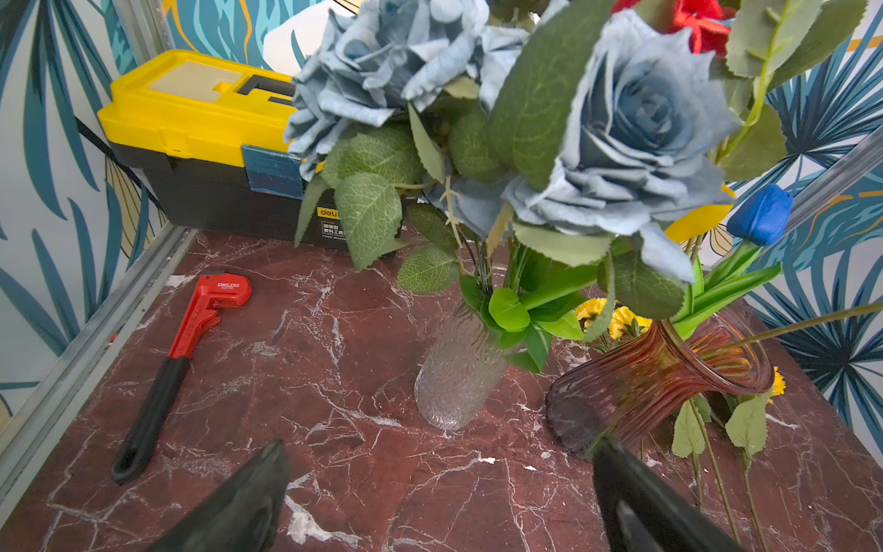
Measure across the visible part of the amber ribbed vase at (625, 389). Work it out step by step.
Actual size ~ 21.1 cm
Edge pixels: (548, 421), (731, 347)
Apparent size = sqrt((731 - 548)**2 + (421 - 347)**2) = 197 px
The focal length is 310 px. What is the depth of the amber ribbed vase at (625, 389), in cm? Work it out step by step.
Distance from the camera = focal length * actual size / apparent size = 310 * 21.1 / 197 = 33.2 cm
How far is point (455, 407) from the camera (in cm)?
33.9
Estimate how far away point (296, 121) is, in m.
0.157
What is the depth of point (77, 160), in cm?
35.4
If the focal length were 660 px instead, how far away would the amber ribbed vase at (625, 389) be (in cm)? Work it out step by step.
Distance from the camera = focal length * actual size / apparent size = 660 * 21.1 / 197 = 70.7 cm
